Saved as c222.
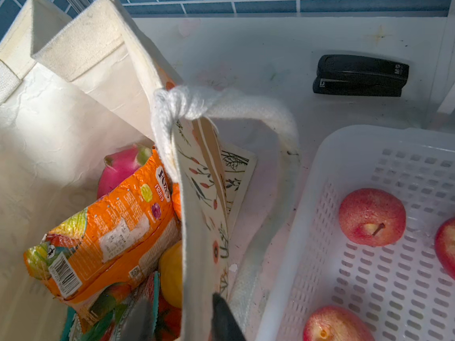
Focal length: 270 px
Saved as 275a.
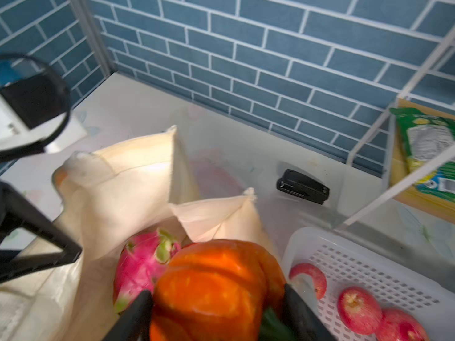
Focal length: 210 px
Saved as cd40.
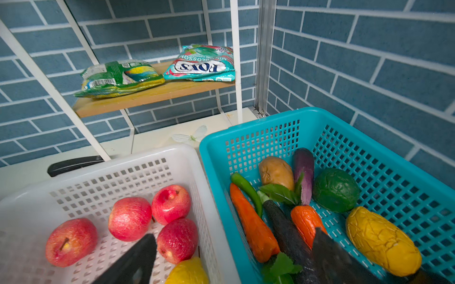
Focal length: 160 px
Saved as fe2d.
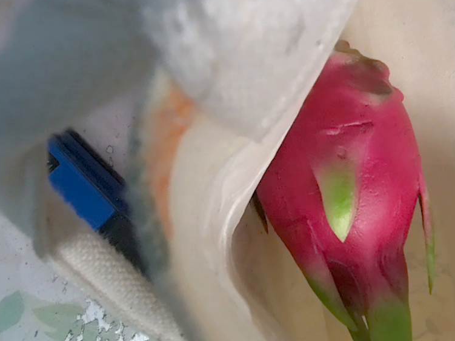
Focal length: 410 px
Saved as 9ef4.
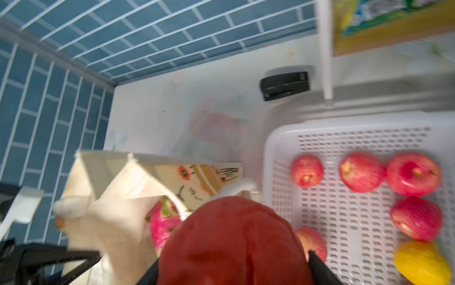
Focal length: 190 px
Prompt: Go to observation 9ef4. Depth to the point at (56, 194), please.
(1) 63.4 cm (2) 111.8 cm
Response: (1)

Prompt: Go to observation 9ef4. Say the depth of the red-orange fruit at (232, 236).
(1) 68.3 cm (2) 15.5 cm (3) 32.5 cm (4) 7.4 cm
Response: (4)

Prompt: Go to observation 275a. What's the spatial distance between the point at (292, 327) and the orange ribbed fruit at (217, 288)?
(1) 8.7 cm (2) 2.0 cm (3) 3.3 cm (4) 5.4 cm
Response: (3)

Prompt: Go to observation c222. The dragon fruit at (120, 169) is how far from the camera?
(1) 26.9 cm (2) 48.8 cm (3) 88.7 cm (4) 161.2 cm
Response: (1)

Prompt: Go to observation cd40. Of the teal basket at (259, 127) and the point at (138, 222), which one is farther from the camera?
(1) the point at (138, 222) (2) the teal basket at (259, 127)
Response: (2)

